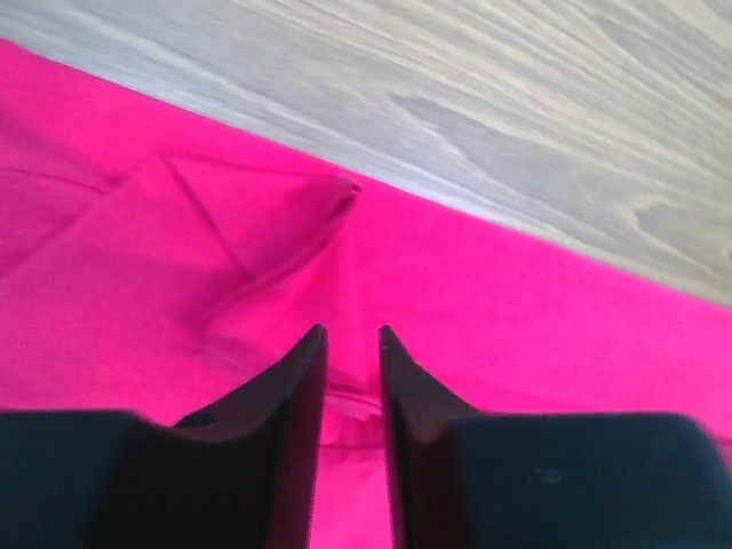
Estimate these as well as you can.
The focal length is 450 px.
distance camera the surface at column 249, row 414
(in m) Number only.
0.077
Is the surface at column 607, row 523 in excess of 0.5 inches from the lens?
Yes.
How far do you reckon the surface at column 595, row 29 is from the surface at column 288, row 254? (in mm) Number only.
228
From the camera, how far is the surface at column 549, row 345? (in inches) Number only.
11.4
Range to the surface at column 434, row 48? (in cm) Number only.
23.0
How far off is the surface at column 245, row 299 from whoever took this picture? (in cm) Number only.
21.2
